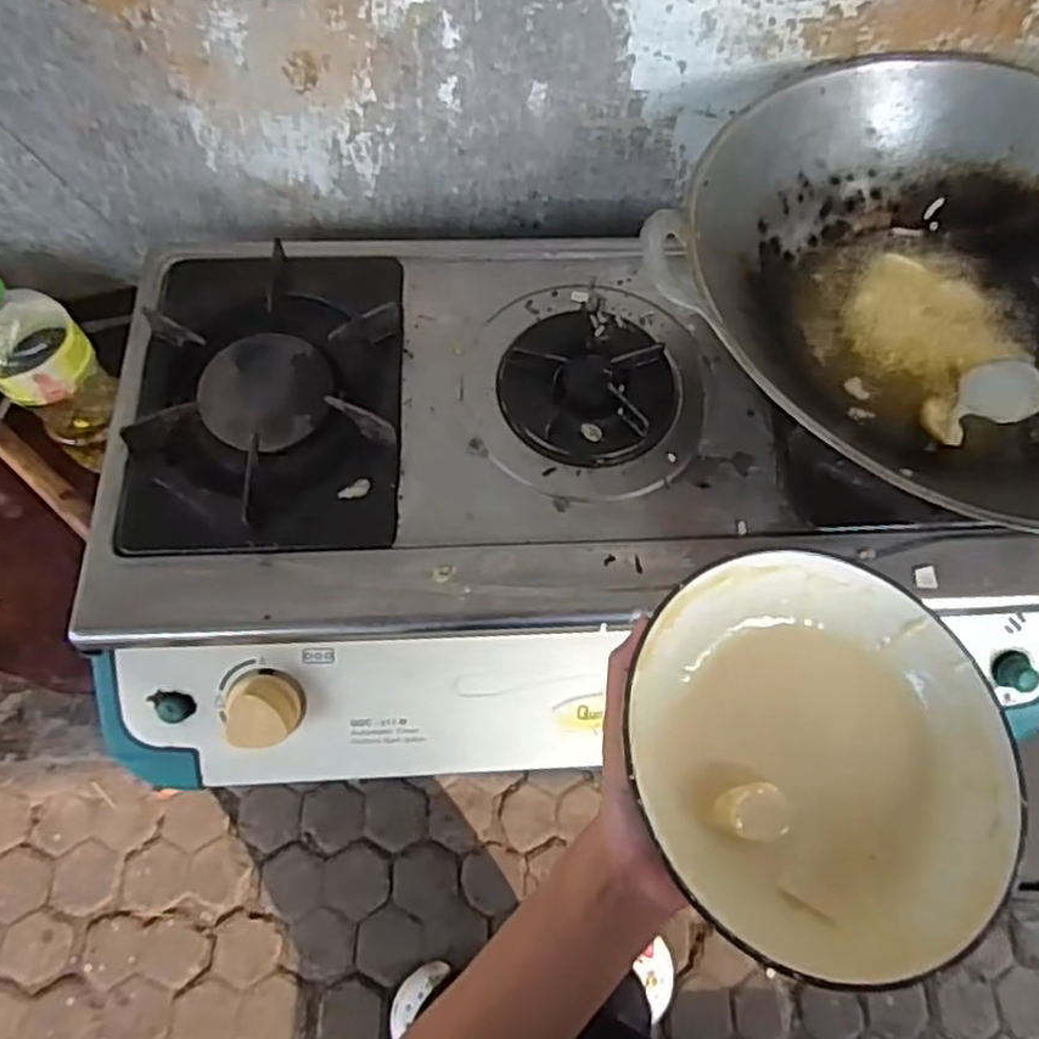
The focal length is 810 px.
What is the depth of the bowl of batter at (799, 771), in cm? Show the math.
Edges: (821, 554), (824, 989)
Physical size ≈ 19.2 cm
Apparent size = √((824 − 821)² + (989 − 554)²) = 435 px
Depth = focal length × physical size / apparent size = 810 × 19.2 / 435 = 35.8 cm
